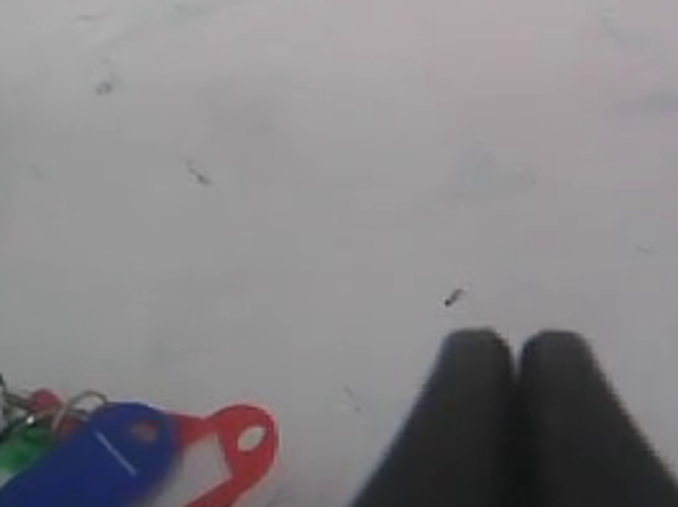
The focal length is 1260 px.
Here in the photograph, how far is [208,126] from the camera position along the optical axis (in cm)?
44.8

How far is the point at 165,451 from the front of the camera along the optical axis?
309 mm

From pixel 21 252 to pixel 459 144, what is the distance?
0.465 ft

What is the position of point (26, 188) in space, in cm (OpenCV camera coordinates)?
(-10.2, -2.3, 43.5)

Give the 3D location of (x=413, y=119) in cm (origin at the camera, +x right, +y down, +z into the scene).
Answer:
(2.5, -4.6, 43.4)

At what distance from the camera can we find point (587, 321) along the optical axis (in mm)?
353

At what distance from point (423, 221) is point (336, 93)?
8.0 centimetres

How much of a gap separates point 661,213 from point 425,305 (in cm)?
8.0

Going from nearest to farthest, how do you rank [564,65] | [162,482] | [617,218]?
[162,482]
[617,218]
[564,65]

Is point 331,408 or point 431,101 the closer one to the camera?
point 331,408

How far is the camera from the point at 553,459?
93 millimetres

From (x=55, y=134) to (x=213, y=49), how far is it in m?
0.068

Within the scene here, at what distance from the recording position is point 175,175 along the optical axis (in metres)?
0.429

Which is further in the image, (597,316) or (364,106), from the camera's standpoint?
(364,106)

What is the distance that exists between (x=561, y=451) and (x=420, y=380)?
25.3 centimetres

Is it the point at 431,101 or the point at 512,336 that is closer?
the point at 512,336

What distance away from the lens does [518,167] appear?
0.407 m

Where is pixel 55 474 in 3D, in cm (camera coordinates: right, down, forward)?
(-6.2, 4.8, 29.9)

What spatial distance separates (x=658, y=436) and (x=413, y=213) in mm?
113

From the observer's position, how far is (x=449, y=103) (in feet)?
1.441

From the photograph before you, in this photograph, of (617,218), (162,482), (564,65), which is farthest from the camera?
(564,65)

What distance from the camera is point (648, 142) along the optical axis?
1.335 ft

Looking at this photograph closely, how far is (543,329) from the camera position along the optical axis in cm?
35.3
